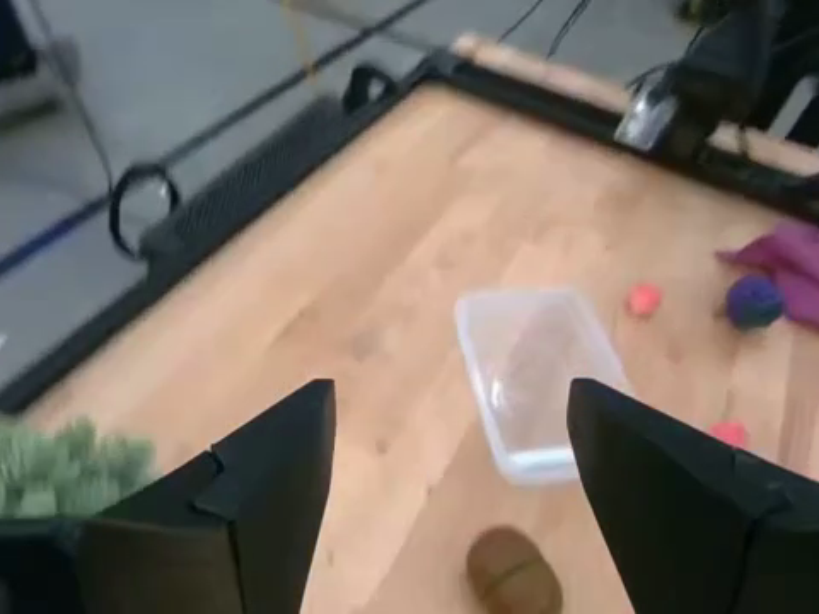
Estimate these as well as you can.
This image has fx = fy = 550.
Operator: How much more must the gripper move forward for its fingers to be level with the green spiky plant at (33, 474)?
[1] 0.133 meters [2] 0.243 meters
Robot: 1
Operator: How far laterally do the gripper fingers have to travel to be aligned with the green spiky plant at (33, 474)?
[1] 0.198 meters right [2] 0.198 meters left
Robot: 2
Operator: How much up-down offset separates the green spiky plant at (33, 474) from the TCP's approach line in the tool frame?
[1] 0.115 meters up [2] 0.115 meters down
Robot: 2
